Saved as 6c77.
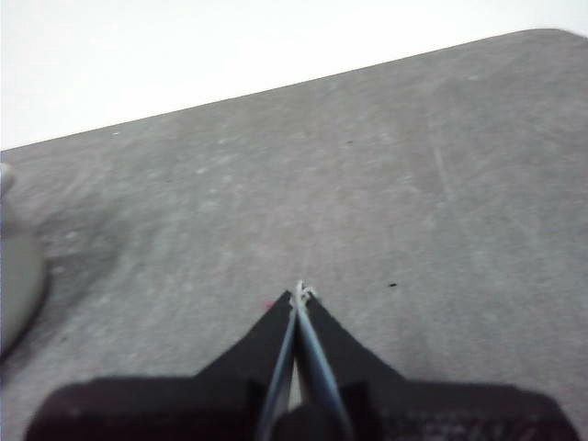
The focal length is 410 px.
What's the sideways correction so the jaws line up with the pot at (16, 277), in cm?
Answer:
21.0cm to the left
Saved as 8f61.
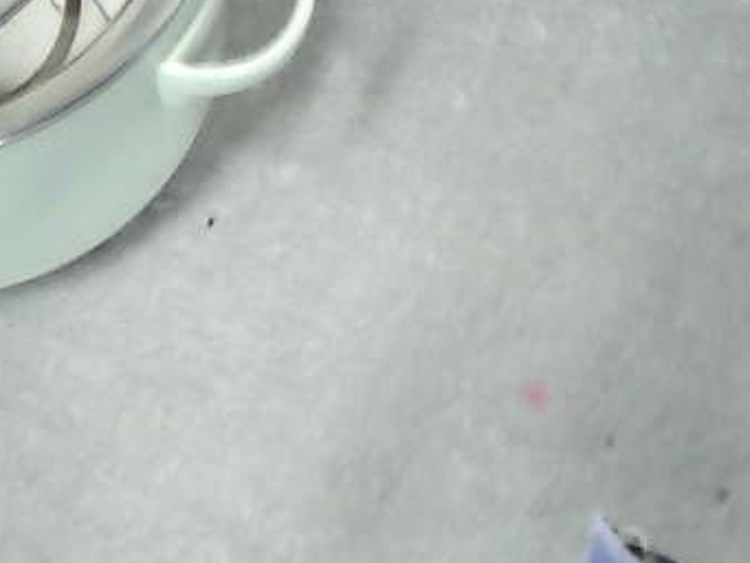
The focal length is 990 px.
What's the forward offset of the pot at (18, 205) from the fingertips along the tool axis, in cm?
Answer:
20.9cm
